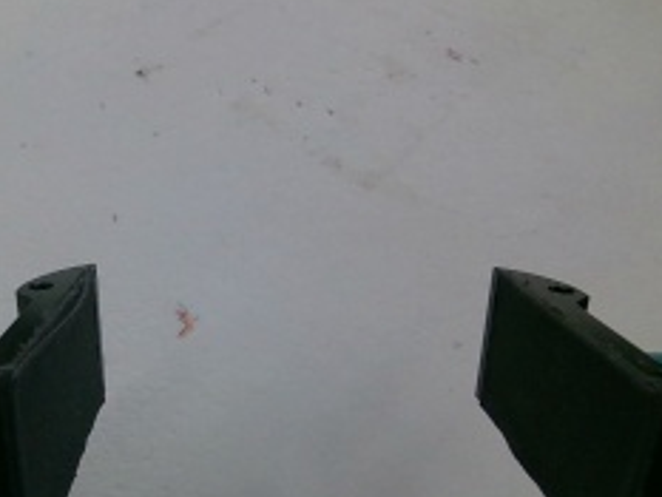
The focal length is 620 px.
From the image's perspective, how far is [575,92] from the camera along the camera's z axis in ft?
0.97

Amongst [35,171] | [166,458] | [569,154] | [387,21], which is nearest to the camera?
[166,458]

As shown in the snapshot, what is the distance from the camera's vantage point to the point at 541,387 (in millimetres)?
95

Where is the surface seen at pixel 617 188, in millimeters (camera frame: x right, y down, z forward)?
(108, -22, 257)

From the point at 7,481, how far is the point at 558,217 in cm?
21.9

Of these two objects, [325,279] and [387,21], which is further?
[387,21]

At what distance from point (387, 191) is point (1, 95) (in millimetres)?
174

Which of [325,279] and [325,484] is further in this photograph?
[325,279]

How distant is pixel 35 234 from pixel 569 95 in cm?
23.4

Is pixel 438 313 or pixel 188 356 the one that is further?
pixel 438 313

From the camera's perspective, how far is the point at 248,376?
0.613 ft

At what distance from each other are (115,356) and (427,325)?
101mm

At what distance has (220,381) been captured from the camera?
0.606ft

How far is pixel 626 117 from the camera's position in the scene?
28.6 centimetres

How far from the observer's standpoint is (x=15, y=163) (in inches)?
9.18

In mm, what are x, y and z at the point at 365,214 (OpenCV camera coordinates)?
(11, -12, 235)

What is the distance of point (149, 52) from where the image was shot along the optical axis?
11.29 inches

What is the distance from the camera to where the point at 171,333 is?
7.60 inches

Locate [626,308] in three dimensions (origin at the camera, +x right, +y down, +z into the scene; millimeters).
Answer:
(96, 20, 221)

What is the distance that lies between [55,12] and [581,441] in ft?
1.03

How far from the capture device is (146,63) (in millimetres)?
281

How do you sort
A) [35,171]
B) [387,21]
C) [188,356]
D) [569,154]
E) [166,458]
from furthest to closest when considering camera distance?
[387,21]
[569,154]
[35,171]
[188,356]
[166,458]

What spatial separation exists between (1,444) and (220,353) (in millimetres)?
126
